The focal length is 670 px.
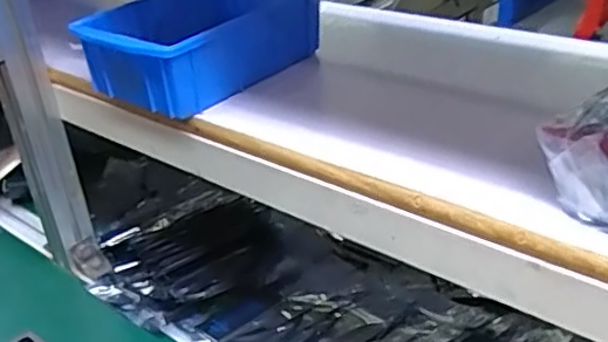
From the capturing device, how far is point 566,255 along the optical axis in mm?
368

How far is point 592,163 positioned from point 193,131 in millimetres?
296

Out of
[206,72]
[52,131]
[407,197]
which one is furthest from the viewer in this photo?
[52,131]

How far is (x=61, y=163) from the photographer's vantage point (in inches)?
27.64

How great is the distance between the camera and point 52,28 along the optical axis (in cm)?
73.5

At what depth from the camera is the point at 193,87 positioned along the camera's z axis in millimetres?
536

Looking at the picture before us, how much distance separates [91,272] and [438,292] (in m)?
0.376

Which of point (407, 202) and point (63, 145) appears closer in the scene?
point (407, 202)

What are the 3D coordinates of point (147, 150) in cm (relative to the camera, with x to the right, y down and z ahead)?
(-14.4, -1.8, 60.7)

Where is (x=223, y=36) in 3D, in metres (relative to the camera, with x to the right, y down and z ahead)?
(-0.064, -0.104, 0.530)

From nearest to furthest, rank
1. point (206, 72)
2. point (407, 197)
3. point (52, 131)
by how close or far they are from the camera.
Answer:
point (407, 197) < point (206, 72) < point (52, 131)

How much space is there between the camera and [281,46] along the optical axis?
0.591 metres

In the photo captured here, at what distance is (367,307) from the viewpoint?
0.653 metres

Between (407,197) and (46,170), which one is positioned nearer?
(407,197)

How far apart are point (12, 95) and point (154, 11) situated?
17.1 cm

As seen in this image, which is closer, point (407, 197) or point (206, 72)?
point (407, 197)

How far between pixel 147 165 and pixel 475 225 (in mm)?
574

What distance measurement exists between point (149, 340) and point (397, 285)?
0.825 feet

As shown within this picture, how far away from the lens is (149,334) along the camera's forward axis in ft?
2.121

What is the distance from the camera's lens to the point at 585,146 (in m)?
0.360

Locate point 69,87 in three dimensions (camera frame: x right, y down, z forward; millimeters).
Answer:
(-225, -80, 635)

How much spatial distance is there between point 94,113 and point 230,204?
17.7cm

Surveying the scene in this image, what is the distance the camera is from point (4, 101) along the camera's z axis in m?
0.664
